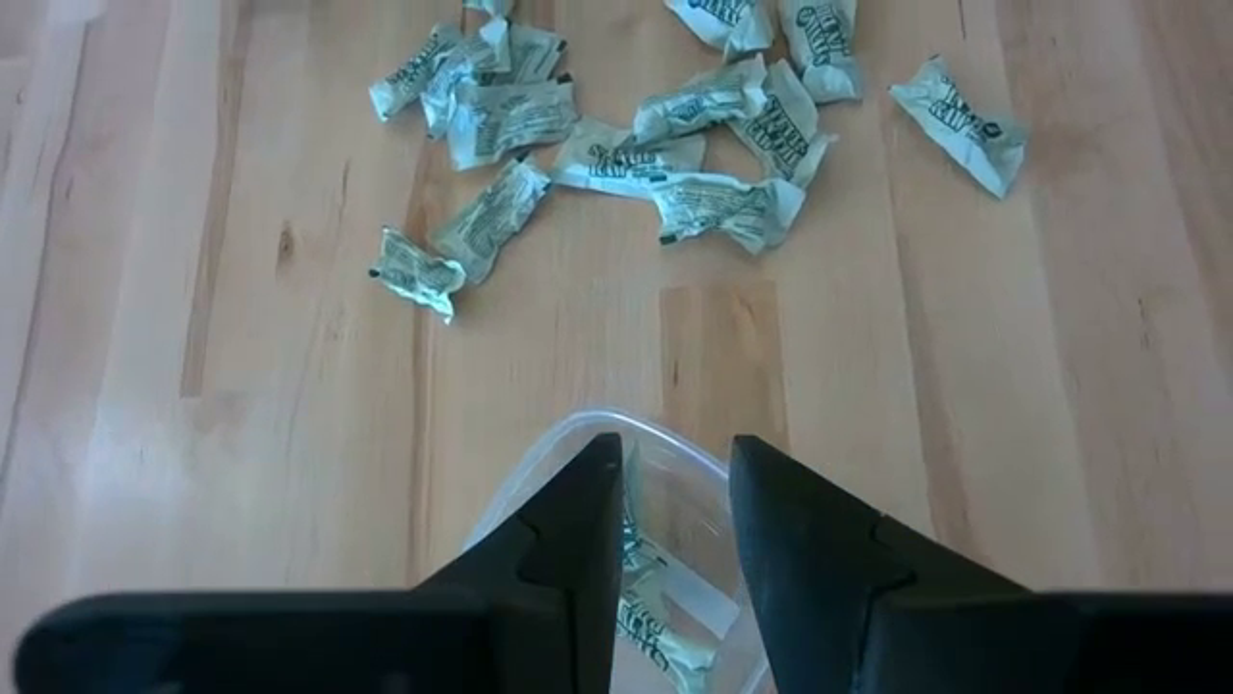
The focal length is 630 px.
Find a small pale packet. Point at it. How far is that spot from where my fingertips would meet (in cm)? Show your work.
Where the fingertips would meet: at (680, 461), depth ≈ 11.0 cm
Small pale packet: at (983, 141), depth ≈ 21.6 cm
Ahead = object depth - fingertip depth = 21.6 - 11.0 = 10.6 cm
Right of the fingertips ≈ 11.6 cm
Down from the fingertips ≈ -9.3 cm
Straight-line distance = √(ahead² + right² + down²) = √(10.6² + 11.6² + (-9.3)²) = 18.3 cm
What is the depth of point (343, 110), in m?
0.29
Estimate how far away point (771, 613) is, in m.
0.09
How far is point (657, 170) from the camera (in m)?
0.24
